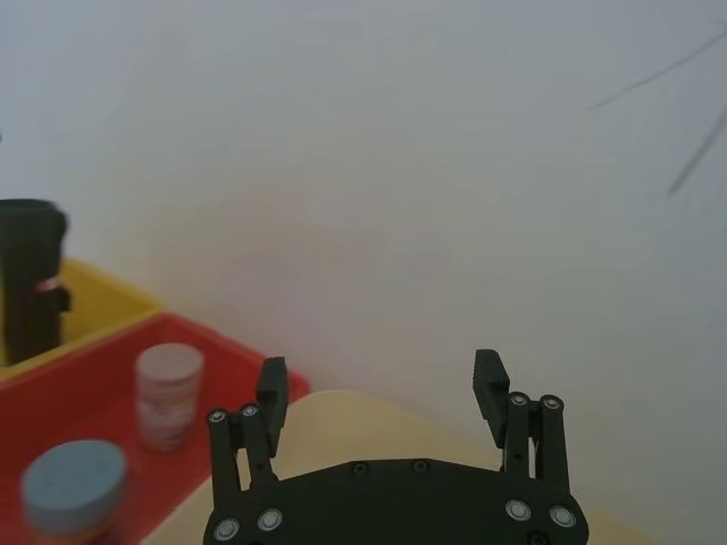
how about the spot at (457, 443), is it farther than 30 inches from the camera no
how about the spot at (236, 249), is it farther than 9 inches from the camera yes
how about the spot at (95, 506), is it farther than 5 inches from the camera yes
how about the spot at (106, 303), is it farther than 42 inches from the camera no
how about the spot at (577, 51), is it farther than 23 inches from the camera no
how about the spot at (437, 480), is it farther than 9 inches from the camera no
